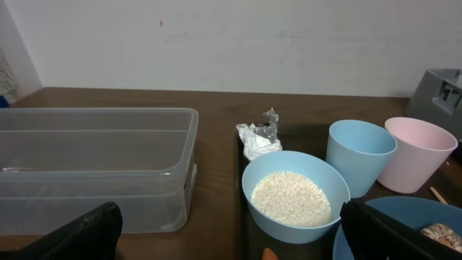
Q: If the robot's rightward approach in the camera view was meant to end in line with the pink cup at (416, 165), which error did it make, overshot or stopped short?
A: Stopped short
Q: To make the centring error on the pink cup at (416, 165) worse, should the camera be rotated right or left?
A: Left
